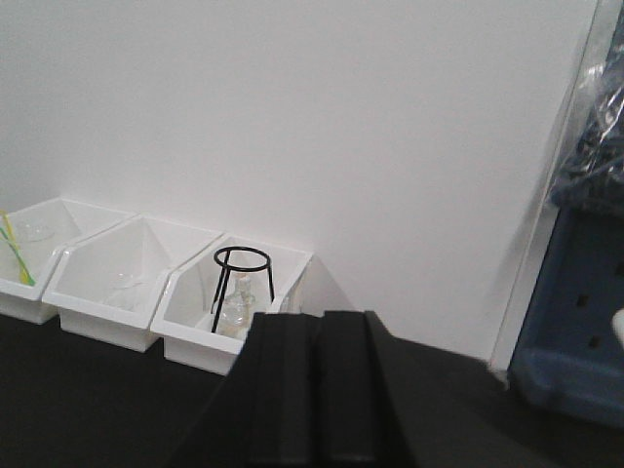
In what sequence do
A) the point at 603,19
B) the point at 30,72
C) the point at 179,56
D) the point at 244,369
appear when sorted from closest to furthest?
1. the point at 244,369
2. the point at 603,19
3. the point at 179,56
4. the point at 30,72

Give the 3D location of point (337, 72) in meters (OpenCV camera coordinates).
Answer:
(0.038, -0.216, 0.709)

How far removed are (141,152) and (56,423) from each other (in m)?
0.44

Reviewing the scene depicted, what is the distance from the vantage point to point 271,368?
92mm

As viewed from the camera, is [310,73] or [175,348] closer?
[175,348]

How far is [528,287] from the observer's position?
71.6 centimetres

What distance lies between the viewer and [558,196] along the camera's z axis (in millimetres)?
606

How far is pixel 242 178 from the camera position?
0.79m

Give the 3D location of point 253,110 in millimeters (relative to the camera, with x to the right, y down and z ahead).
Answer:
(-92, -170, 752)

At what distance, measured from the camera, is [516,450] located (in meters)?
0.07

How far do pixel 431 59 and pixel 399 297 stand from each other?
36.7 centimetres

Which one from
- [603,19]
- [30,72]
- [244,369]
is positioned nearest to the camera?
[244,369]

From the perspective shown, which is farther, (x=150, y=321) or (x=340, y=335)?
(x=150, y=321)

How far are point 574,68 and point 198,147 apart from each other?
55.7 centimetres

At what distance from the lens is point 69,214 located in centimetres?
86.6

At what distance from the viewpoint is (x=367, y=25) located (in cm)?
68.2

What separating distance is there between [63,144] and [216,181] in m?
0.28

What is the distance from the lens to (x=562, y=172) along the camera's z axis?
0.61m

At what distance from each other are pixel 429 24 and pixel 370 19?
82 mm

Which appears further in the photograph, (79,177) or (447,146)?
(79,177)

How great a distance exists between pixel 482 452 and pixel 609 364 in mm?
773

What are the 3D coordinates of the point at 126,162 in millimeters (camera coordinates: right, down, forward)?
(-316, -98, 827)

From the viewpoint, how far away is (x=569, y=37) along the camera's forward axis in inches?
24.98
